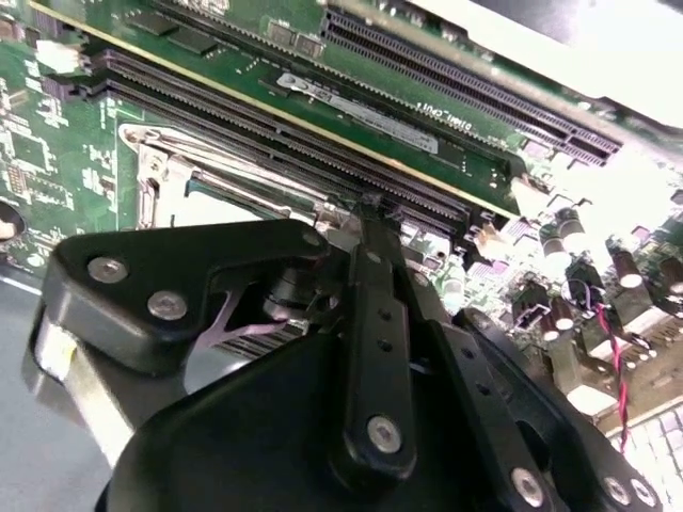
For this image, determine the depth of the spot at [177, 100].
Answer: ~145 mm
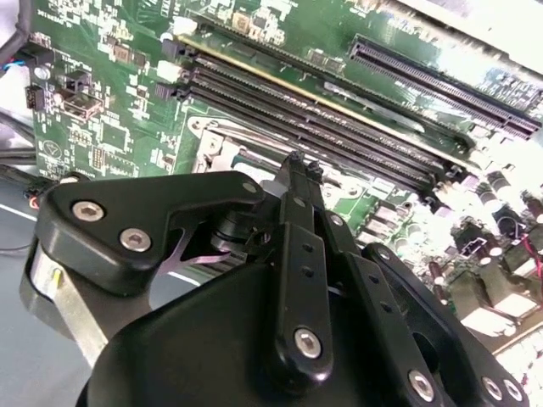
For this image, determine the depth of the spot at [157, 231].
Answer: ~77 mm
